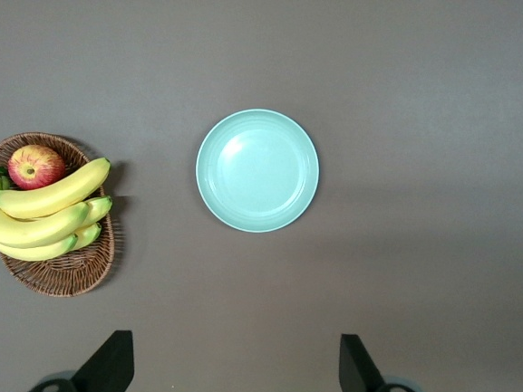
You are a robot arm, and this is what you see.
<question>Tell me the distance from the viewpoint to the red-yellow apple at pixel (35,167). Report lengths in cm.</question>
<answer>52.6 cm</answer>
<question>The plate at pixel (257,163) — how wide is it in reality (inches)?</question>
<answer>7.9 in</answer>
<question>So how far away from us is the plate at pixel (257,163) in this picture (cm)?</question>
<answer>58.2 cm</answer>
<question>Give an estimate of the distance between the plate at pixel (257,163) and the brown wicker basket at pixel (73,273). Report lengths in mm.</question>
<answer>381 mm</answer>
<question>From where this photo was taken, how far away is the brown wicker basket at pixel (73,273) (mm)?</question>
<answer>621 mm</answer>
